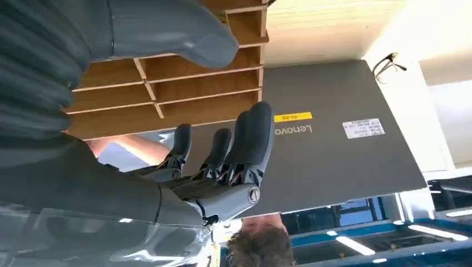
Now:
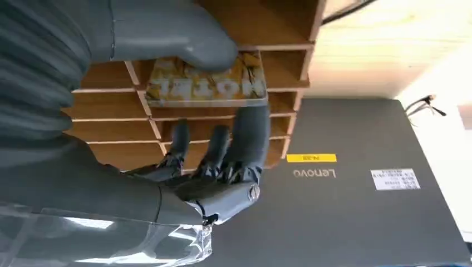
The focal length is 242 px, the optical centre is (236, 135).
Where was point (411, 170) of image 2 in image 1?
[377, 119]
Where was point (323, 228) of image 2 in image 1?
[304, 174]
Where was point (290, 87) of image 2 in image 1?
[254, 43]
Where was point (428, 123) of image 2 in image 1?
[395, 80]
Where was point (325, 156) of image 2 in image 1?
[302, 114]
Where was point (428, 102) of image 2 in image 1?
[391, 60]
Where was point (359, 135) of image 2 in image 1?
[331, 94]
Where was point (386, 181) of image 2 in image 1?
[355, 130]
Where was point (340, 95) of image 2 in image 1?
[312, 61]
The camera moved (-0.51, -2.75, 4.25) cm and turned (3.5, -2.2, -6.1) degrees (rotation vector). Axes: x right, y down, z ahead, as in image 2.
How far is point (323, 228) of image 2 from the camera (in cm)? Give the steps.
In image 1: (304, 174)
Lens distortion: small
With the camera's turn undone = (304, 174) rotated by (-3.5, 2.2, 6.1) degrees = (310, 198)
Shift in y = 198 - 228 = -30 px
Pixels from centre = 198 - 135 = 63 px
Depth = (focal length × move down - pixels from centre × move ahead) / shift = (242 × (-2.75) - 63 × 4.25) / (-30) = (-665.5 - 267.75) / (-30) = -933.25 / (-30) = 31.1 cm
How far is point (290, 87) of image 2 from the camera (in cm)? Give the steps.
In image 1: (254, 43)
Lens distortion: small
With the camera's turn undone = (254, 43) rotated by (-3.5, 2.2, 6.1) degrees = (272, 62)
Shift in y = 62 - 87 = -25 px
Pixels from centre = 62 - 135 = -73 px
Depth = (focal length × move down - pixels from centre × move ahead) / shift = (242 × (-2.75) - (-73) × 4.25) / (-25) = (-665.5 - (-310.25)) / (-25) = -355.25 / (-25) = 14.2 cm
